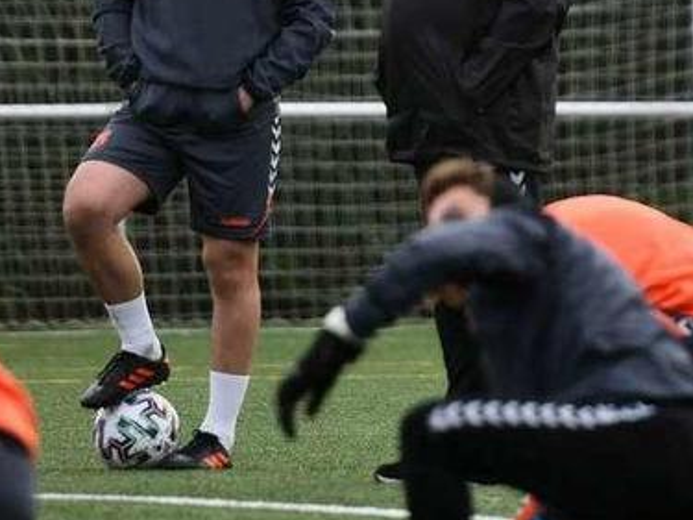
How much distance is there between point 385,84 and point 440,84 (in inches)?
17.6

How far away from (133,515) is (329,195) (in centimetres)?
1887

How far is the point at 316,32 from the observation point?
1856cm

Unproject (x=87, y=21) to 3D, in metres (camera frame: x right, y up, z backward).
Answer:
(-1.41, 1.30, -33.29)

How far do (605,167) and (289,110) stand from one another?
17.7 ft

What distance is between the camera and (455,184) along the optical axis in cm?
1098

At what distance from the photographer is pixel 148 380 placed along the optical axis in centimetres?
1836

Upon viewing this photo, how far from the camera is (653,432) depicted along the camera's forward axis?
10.3 meters

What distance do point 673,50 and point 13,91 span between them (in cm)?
433

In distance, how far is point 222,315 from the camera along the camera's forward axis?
61.0ft

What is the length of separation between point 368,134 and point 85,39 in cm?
233

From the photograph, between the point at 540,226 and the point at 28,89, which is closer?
the point at 540,226

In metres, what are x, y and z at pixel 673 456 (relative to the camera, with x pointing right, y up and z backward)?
(0.55, -0.33, -10.25)

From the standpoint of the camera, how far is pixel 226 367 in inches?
724

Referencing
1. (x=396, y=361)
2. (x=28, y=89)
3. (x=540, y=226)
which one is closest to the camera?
(x=540, y=226)

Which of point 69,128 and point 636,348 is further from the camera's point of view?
point 69,128

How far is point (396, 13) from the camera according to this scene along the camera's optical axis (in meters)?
16.7

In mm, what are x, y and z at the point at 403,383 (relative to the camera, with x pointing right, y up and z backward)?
(234, -506, -24968)

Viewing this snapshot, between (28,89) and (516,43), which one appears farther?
(28,89)

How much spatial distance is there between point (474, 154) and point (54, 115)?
14288mm

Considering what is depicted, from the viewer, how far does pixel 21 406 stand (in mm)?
9957

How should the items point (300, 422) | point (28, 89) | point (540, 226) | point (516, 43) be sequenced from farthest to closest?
point (28, 89)
point (300, 422)
point (516, 43)
point (540, 226)

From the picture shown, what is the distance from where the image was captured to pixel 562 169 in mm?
35305
